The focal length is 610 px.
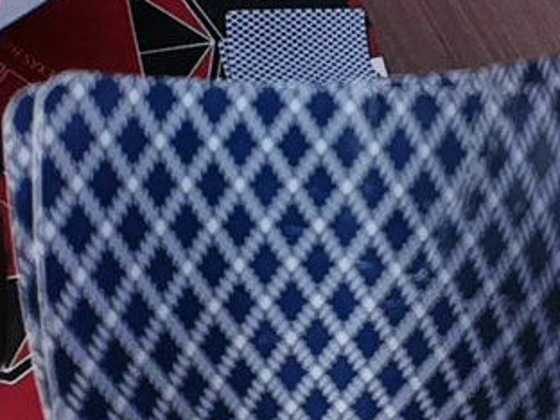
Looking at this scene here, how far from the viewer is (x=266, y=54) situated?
12.87 inches

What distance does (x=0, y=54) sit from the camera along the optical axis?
29.2cm

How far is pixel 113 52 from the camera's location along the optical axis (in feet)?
1.014

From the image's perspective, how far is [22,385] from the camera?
0.869 feet

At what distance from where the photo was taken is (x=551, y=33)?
0.401 meters

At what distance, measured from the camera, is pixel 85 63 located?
0.996 ft
